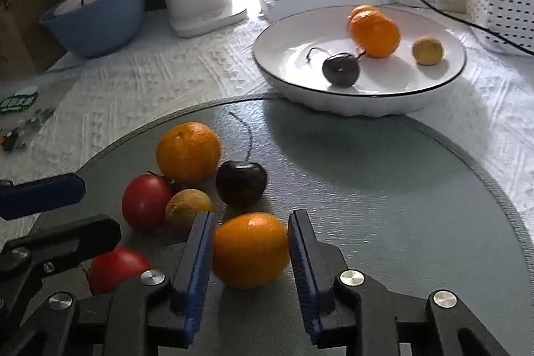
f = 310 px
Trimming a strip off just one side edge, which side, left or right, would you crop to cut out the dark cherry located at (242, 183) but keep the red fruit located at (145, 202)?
right
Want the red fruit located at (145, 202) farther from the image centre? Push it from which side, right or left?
right
